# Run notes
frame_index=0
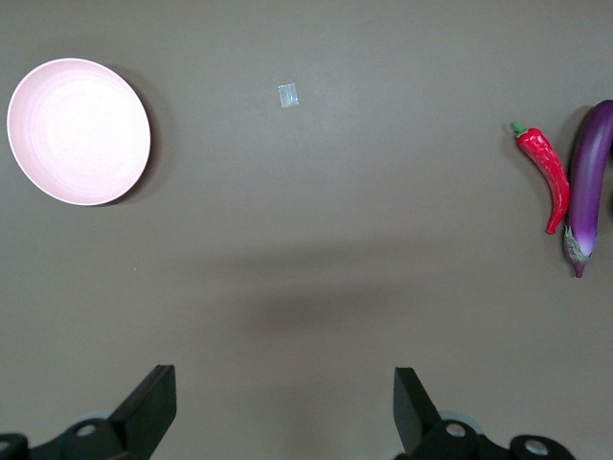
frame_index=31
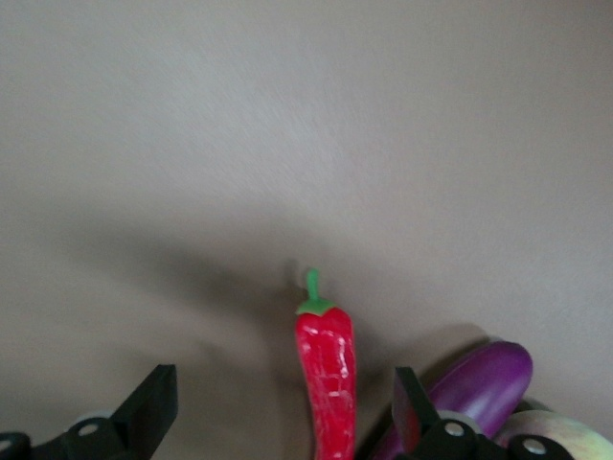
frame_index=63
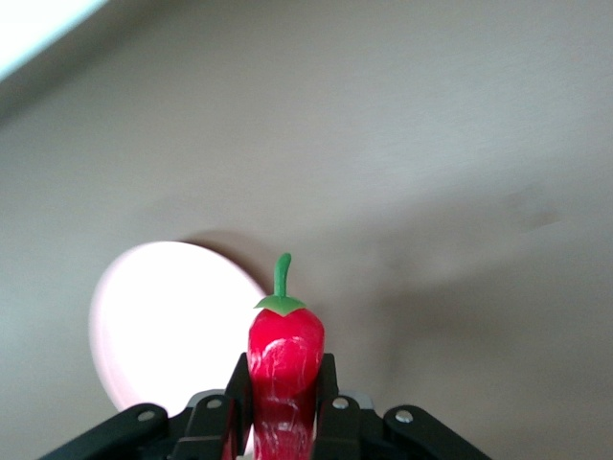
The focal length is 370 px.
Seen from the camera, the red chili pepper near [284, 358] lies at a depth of 132 millimetres.
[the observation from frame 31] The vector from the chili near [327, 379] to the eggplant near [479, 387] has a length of 82 millimetres.
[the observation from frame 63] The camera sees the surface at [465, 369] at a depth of 273 millimetres.
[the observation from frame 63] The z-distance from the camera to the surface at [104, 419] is 411 millimetres.
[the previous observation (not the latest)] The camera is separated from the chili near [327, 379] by 188 millimetres.
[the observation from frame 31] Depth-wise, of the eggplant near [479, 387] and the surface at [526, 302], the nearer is the eggplant near [479, 387].
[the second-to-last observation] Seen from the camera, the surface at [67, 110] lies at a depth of 180 millimetres.
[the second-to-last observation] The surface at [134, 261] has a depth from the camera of 195 millimetres.
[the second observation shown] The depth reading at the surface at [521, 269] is 222 millimetres.
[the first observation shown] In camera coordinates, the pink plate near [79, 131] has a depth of 528 millimetres.
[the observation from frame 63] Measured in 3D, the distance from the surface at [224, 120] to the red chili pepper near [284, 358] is 225 millimetres.
